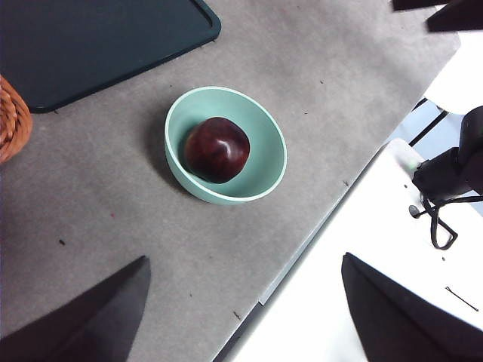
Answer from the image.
<question>Name the wider object in real life: the bowl at column 204, row 103 or the red apple.
1. the bowl 2. the red apple</question>
<answer>1</answer>
<question>For a robot that picked up the brown wicker basket at column 16, row 118, which way would it carry it to reach the red apple, left or right in the frame?
1. right 2. left</question>
<answer>1</answer>
<question>State whether the bowl at column 204, row 103 lies to the right or left of the brown wicker basket at column 16, row 118 as seen in the image.
1. right 2. left</question>
<answer>1</answer>
<question>hey, quick one: if someone slid the brown wicker basket at column 16, row 118 over to the bowl at column 204, row 103, would it be getting closer to the camera or farther from it?
1. closer 2. farther</question>
<answer>2</answer>
